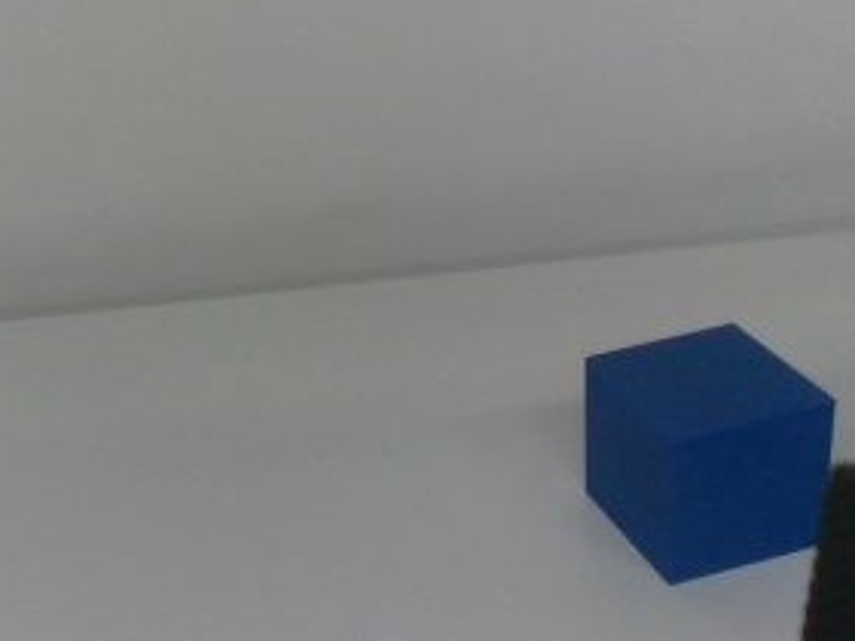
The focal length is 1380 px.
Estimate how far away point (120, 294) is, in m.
0.651
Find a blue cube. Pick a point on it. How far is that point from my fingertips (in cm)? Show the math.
Where the fingertips would meet: at (269, 595), depth ≈ 11.9 cm
Blue cube: at (709, 450), depth ≈ 38.7 cm
Forward = object depth - fingertip depth = 38.7 - 11.9 = 26.8 cm
Right of the fingertips ≈ 13.1 cm
Down from the fingertips ≈ 2.4 cm
Distance = sqrt(forward^2 + right^2 + down^2) = sqrt(26.8^2 + 13.1^2 + 2.4^2) = 29.9 cm
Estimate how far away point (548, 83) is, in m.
0.618
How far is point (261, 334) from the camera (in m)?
0.569
